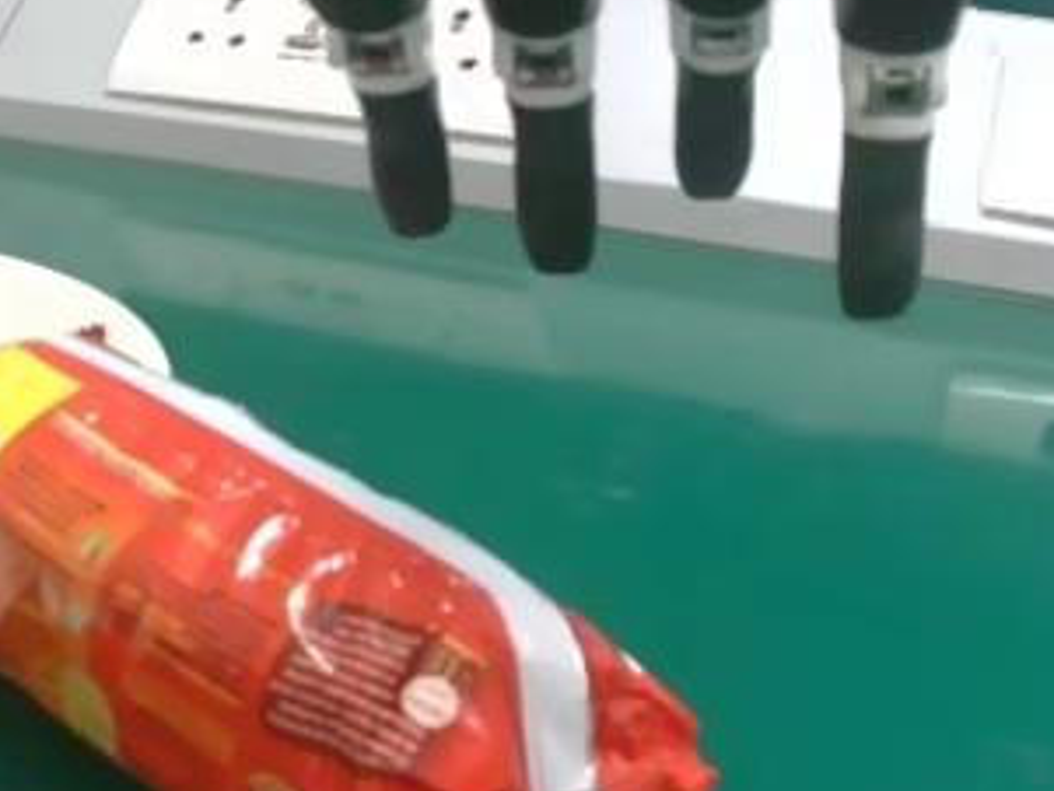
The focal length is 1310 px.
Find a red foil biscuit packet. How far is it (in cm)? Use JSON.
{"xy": [292, 649], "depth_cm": 16.5}
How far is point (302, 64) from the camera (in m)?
0.56
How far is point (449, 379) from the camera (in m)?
0.37
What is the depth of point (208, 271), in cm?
44.3
